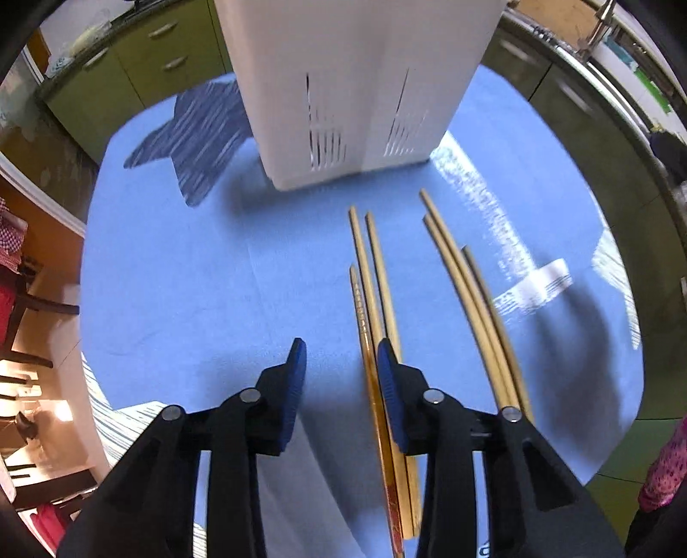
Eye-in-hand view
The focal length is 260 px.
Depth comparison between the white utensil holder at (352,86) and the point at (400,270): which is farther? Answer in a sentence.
Checking the white utensil holder at (352,86) against the point at (400,270), the farther from the camera turns out to be the point at (400,270).
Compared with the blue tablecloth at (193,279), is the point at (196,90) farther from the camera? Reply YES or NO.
YES
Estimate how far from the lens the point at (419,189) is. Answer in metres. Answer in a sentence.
The point at (419,189) appears at a camera distance of 0.190 m.
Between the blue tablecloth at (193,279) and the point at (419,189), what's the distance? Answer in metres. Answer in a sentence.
A straight line from the blue tablecloth at (193,279) to the point at (419,189) would be 0.180 m long.
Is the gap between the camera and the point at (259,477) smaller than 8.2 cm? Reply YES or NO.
NO
